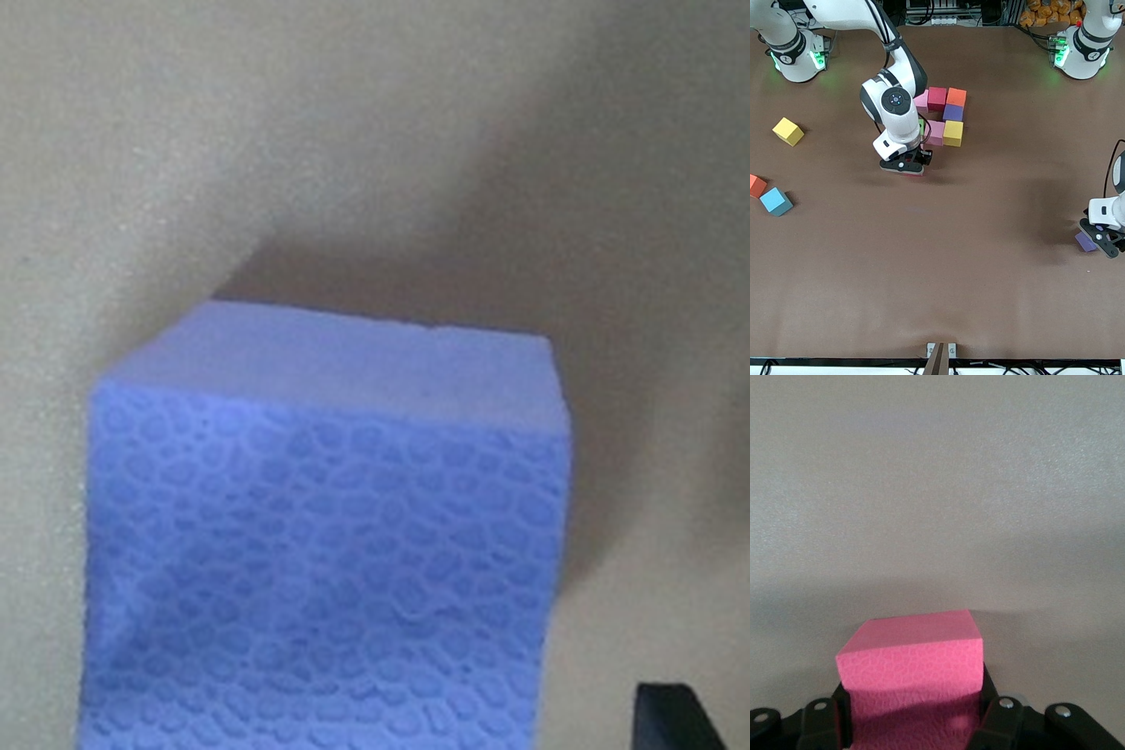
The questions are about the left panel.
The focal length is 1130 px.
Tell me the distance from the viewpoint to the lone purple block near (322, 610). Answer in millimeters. 141mm.
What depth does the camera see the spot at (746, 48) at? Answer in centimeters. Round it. 18cm.
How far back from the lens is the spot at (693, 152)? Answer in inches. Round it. 7in.
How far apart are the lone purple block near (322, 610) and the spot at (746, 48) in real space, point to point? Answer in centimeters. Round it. 11cm.
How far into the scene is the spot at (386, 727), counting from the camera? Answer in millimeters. 144mm.
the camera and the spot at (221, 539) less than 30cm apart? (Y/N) Y.
